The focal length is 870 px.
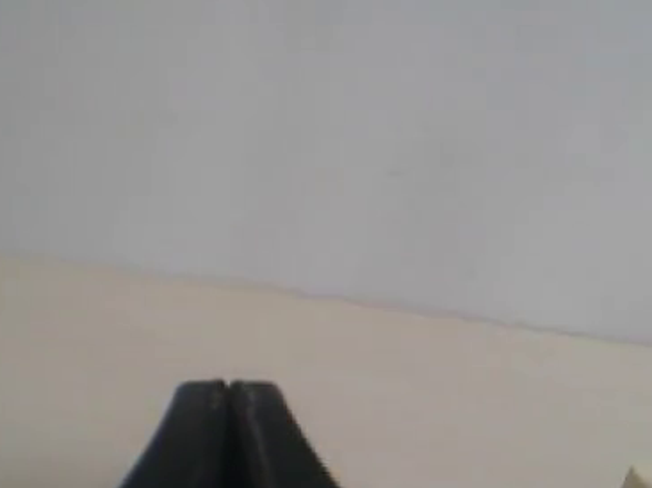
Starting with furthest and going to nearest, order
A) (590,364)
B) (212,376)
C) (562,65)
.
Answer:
(590,364)
(562,65)
(212,376)

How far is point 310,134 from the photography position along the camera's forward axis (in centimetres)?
68.9

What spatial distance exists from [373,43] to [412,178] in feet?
0.376

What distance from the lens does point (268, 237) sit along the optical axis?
28.51 inches

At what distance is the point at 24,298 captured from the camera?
65.8 centimetres

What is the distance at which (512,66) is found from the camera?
2.225 feet

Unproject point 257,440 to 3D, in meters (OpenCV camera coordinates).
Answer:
(-0.008, 0.022, 0.098)

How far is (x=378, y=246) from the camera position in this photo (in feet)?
2.411

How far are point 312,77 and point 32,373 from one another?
0.982ft

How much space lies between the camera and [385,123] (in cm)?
69.0

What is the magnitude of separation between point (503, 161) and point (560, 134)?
0.152 ft

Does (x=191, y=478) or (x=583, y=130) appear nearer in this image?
(x=191, y=478)

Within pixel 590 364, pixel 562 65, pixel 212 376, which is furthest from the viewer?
pixel 590 364

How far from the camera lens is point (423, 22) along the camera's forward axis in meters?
0.659

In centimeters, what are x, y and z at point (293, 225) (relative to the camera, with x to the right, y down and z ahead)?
(-2.7, -1.5, 72.1)

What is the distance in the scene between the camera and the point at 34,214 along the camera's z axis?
2.299ft

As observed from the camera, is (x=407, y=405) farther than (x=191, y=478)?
Yes

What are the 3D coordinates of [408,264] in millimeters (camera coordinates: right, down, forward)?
(68, 17, 744)

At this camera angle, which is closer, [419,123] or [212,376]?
[212,376]

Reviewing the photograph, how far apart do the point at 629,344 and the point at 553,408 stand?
0.155m

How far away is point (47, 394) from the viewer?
0.555 metres

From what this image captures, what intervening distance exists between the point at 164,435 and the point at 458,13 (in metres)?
0.604

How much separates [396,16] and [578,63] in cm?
14.1
